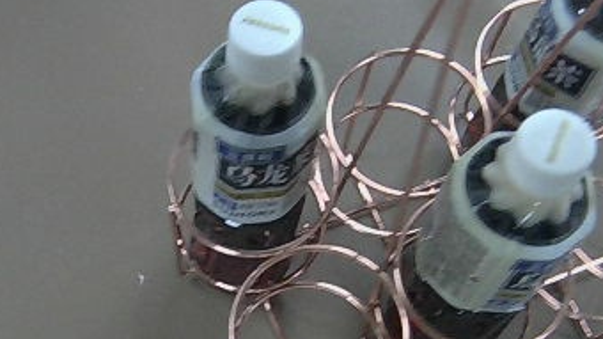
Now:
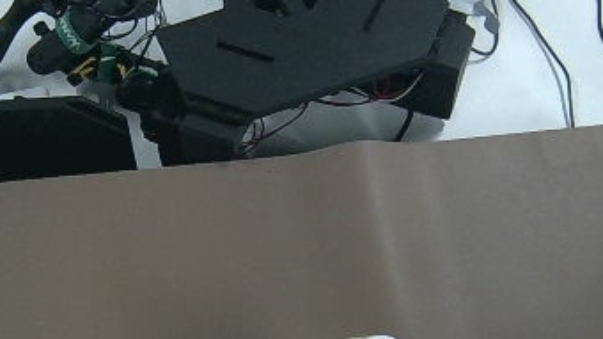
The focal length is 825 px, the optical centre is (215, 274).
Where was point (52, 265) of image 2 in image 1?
[133, 30]
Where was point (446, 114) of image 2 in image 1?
out of view
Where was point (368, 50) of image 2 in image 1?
out of view
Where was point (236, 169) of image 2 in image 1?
out of view
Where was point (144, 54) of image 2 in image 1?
out of view
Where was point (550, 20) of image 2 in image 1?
out of view
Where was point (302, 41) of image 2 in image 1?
out of view
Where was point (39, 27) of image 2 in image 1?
out of view
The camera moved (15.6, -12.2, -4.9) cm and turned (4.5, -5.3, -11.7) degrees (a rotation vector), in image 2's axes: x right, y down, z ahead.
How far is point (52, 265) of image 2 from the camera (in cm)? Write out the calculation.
Same point in image 1: (133, 30)
Lens distortion: small
With the camera's turn undone = (133, 30) rotated by (-4.5, 5.3, 11.7) degrees = (253, 96)
Disparity in x = 253 - 52 = 201 px
Pixels from centre = 253 - 215 = 38 px
Depth = (focal length × move right - pixels from centre × move ahead) / disparity = (825 × 15.6 - 38 × (-4.9)) / 201 = (12870 - (-186.2)) / 201 = 13056.2 / 201 = 65.0 cm
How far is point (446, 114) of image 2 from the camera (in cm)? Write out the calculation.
Same point in image 1: out of view, so can't triangulate
Depth by eye ≈ 78.7 cm
